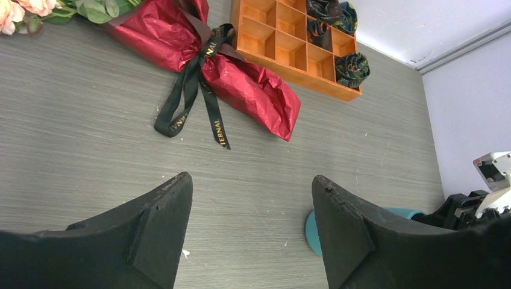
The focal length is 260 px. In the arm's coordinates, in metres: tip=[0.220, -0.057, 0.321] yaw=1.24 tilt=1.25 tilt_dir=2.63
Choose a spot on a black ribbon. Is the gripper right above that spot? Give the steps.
Black ribbon: pixel (169, 126)
Spot straight below the gripper: (161, 213)
Offset right in the image ≈ -0.004 m
Offset up in the image ≈ 0.144 m
Image right, in the arm's axes = (cos(yaw), sin(yaw)) = (cos(1.24), sin(1.24)) = (0.325, 0.946)
Image up, in the arm's axes = (-sin(yaw), cos(yaw)) = (-0.946, 0.325)
Move = offset right * image right + offset up * image up = -0.004 * (0.325, 0.946) + 0.144 * (-0.946, 0.325) = (-0.138, 0.043) m
New position = tip + move = (0.220, -0.057) + (-0.138, 0.043) = (0.082, -0.014) m
Length of the move = sqrt((-0.138)^2 + 0.043^2) = 0.145 m
Lined up (within 0.02 m)? 0.145 >= 0.02, so no
